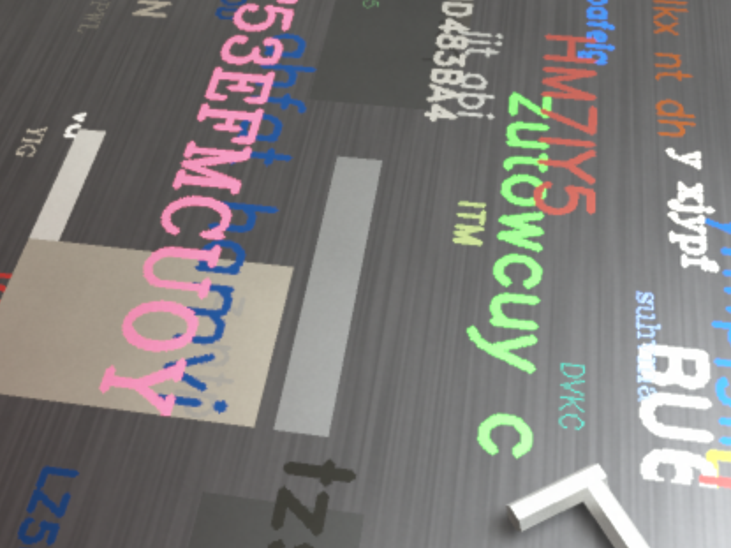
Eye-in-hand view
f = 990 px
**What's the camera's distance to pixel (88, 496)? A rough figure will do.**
~0.17 m.

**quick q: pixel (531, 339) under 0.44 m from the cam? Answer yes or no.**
Yes.

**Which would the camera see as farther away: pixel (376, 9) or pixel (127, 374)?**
Pixel (376, 9).

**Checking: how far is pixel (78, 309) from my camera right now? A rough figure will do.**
~0.20 m.

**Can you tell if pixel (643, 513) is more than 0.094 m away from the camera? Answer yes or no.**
Yes.

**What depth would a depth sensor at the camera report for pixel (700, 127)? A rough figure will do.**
~0.22 m.

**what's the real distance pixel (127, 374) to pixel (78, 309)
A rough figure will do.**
~0.02 m.

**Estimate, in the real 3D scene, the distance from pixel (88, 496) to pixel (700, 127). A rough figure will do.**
~0.15 m.

